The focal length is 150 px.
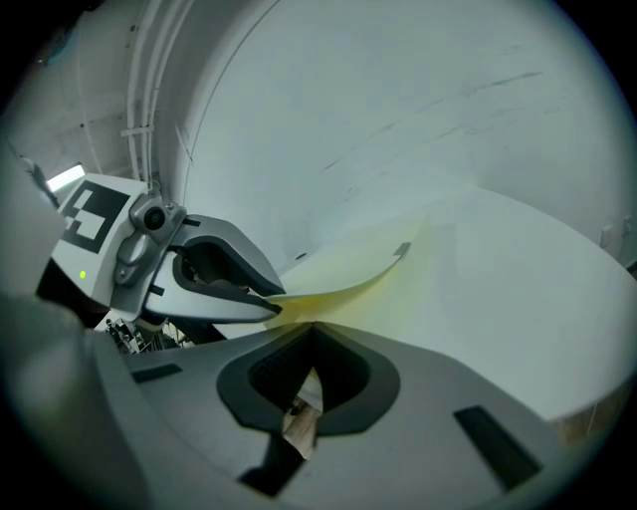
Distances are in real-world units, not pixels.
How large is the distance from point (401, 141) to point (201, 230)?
2.003ft

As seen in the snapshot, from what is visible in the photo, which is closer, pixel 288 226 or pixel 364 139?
pixel 364 139

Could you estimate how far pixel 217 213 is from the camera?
1328 mm

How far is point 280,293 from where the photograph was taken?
120 millimetres

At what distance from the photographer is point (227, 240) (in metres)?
0.119

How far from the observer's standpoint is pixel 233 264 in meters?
0.124

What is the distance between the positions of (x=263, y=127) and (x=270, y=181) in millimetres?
309

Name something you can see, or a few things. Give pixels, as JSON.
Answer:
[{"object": "cover", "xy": [342, 279]}]

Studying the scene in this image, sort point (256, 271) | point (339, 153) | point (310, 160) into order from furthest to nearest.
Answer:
point (310, 160) → point (339, 153) → point (256, 271)

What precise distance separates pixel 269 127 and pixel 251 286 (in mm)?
867

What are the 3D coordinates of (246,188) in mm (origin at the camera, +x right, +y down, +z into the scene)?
(-482, -436, 934)

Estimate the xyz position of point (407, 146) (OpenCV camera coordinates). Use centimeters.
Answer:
(31.1, -36.1, 40.7)

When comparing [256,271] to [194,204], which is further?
[194,204]

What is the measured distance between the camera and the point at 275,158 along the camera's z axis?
707mm

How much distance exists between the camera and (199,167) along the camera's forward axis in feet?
3.828

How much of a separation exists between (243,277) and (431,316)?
203 mm

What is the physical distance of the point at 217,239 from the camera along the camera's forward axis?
116 millimetres

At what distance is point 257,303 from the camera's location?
0.105 metres
